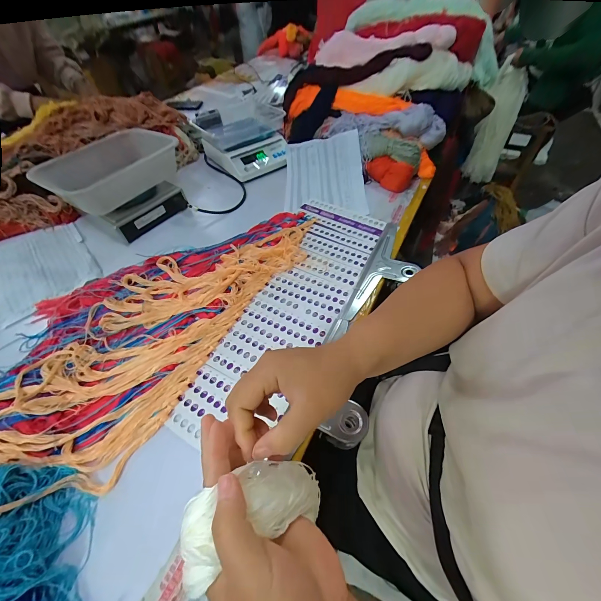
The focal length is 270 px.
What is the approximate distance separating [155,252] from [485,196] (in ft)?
4.617

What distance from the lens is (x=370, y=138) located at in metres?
0.710

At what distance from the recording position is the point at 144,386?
0.406m

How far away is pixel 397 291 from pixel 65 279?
0.648m

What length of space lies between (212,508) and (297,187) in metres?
0.802

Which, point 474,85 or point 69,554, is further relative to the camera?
point 474,85

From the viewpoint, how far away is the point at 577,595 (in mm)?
128

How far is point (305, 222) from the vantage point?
0.632 m

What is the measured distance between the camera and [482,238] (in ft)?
4.034

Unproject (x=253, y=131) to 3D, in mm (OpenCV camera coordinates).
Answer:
(-137, -492, 792)

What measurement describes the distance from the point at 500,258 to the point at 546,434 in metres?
0.177

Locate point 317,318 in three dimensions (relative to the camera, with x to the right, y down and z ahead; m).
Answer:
(0.030, 0.032, 0.478)

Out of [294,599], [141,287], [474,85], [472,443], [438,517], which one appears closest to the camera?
[294,599]

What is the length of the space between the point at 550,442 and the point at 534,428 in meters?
0.013

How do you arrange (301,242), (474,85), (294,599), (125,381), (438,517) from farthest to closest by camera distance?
1. (474,85)
2. (301,242)
3. (125,381)
4. (438,517)
5. (294,599)

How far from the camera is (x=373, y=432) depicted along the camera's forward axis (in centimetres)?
40.3

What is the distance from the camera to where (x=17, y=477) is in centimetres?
32.4

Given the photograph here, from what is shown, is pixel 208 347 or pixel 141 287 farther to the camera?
pixel 141 287

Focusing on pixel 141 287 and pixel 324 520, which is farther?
pixel 141 287

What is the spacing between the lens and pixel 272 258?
22.31 inches

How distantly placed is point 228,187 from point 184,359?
53.9 cm

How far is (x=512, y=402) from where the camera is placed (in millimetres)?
199

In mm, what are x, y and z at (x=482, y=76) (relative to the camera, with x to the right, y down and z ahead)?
(527, -647, 789)
